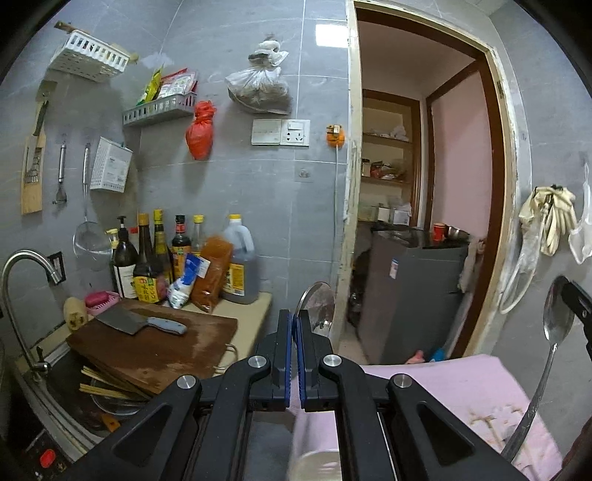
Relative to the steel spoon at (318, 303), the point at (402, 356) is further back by 104.1 cm.
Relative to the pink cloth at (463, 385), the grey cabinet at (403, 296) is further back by 76.2 cm.
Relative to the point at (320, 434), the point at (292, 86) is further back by 29.3 cm.
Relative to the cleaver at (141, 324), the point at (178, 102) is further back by 7.2 cm.
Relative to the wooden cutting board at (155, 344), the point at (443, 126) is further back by 86.8 cm.
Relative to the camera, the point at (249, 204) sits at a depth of 66.2 cm.
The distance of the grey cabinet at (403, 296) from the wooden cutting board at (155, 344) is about 110.4 cm.
